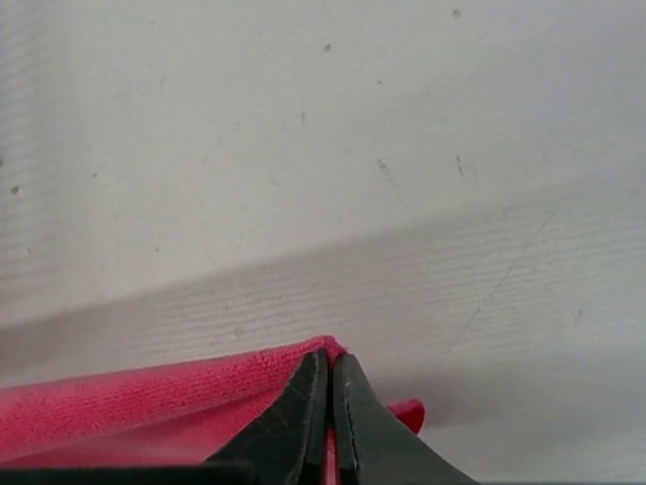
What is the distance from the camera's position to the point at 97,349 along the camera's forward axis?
38.5 cm

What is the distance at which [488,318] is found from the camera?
300mm

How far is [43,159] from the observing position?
427 millimetres

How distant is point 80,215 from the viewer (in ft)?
1.33

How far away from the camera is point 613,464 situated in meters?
0.27

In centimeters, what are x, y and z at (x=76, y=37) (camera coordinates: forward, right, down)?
(43.2, -17.3, -14.3)

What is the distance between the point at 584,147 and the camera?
29.7cm

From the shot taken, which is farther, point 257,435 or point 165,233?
point 165,233

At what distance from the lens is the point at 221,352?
13.86 inches

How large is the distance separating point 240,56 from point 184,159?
0.237ft

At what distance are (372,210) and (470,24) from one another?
113 millimetres

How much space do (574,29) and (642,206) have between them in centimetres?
9.7

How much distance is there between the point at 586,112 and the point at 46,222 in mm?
348

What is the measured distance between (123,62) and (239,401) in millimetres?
314

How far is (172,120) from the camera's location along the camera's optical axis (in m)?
0.39

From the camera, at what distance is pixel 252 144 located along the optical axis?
366mm

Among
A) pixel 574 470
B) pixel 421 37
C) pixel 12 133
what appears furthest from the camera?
pixel 12 133

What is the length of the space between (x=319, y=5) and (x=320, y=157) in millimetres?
93

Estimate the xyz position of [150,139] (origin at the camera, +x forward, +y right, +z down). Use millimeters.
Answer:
(395, -112, -66)

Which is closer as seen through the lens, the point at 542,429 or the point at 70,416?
the point at 70,416

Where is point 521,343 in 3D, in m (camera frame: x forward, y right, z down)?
(0.292, 0.100, 0.051)

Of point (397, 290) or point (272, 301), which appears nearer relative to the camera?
point (397, 290)

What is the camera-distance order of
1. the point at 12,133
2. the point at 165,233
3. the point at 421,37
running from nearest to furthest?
the point at 421,37 → the point at 165,233 → the point at 12,133
